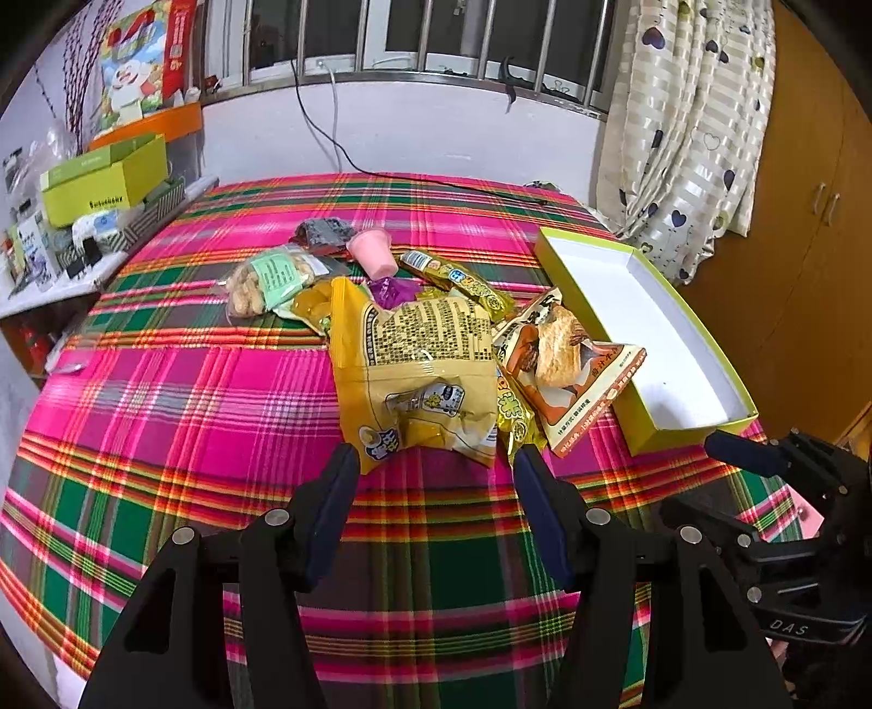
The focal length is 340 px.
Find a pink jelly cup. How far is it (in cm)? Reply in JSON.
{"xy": [370, 247], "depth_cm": 28.9}
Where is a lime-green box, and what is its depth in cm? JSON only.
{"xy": [685, 392], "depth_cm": 24.4}
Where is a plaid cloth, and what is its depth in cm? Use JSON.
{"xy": [189, 419], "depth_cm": 18.3}
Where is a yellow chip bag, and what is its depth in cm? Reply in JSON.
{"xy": [413, 370], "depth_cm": 14.9}
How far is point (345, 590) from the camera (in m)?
0.134
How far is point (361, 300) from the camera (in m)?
0.162
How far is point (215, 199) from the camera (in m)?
0.465
